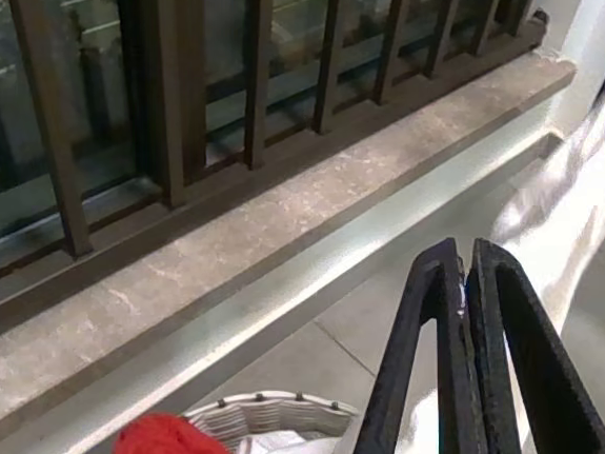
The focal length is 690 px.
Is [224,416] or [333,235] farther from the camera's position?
[333,235]

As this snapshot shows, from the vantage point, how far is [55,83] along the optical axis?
26.45 inches

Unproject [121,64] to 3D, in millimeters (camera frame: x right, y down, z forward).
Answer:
(-190, -172, 788)

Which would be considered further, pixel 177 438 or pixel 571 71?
pixel 571 71

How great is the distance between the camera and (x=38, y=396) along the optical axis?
0.76m

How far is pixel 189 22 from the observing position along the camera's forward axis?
0.76 m

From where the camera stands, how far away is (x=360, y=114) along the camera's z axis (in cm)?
106.0

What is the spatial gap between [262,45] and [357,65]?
0.28 meters

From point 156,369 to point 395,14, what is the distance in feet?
1.93

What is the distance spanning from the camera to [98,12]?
731mm

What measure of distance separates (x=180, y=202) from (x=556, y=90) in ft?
2.68

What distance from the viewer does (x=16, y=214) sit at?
2.666 feet

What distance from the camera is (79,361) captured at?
78.9 centimetres

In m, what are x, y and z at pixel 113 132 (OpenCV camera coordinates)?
(-0.215, -0.107, 0.848)

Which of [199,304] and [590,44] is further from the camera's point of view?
[590,44]

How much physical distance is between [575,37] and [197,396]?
0.97m

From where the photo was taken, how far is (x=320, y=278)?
3.736 ft
